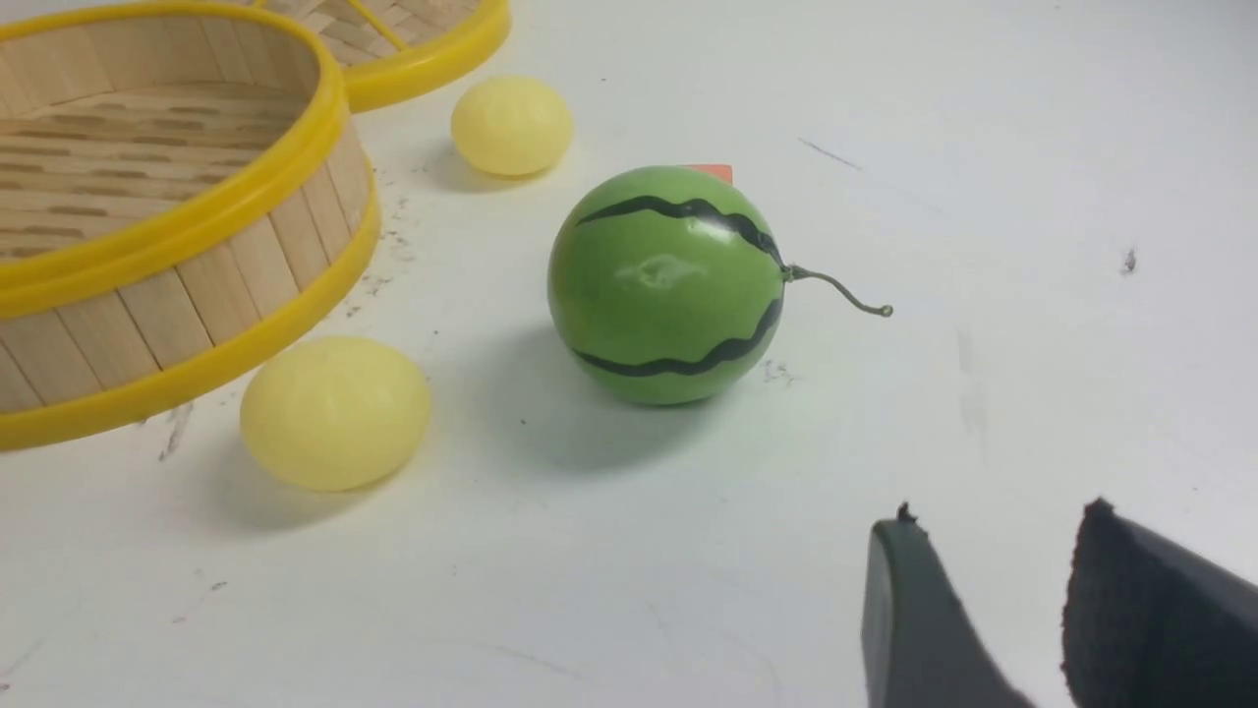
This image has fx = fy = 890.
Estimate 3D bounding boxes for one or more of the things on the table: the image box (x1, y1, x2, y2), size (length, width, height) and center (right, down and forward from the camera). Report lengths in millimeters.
1. yellow ball: [241, 336, 430, 492], [52, 36, 39], [-87, 23, 274] mm

